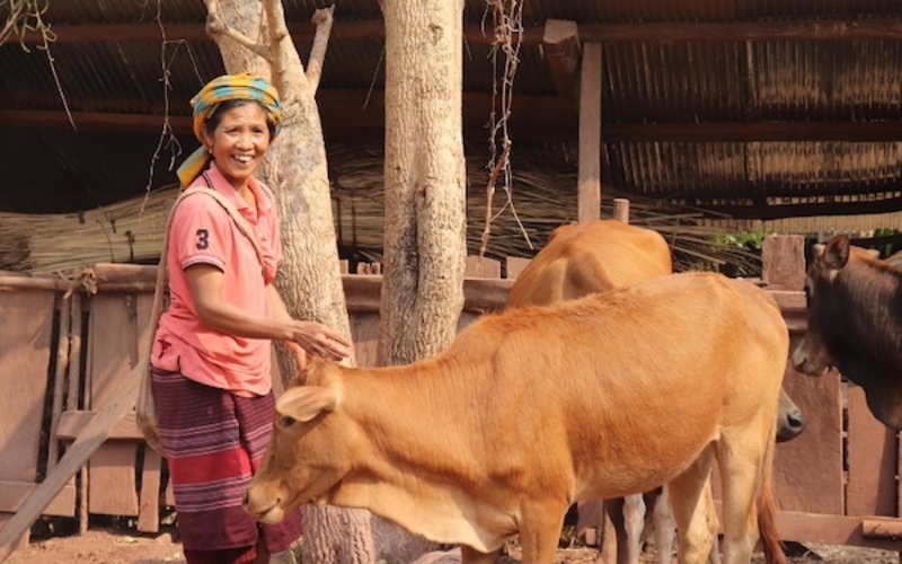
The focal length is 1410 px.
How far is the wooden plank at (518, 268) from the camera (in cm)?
876.6
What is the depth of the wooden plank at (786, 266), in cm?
839.8
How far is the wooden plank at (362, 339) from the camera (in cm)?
851.6
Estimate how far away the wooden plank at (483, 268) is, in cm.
863.3
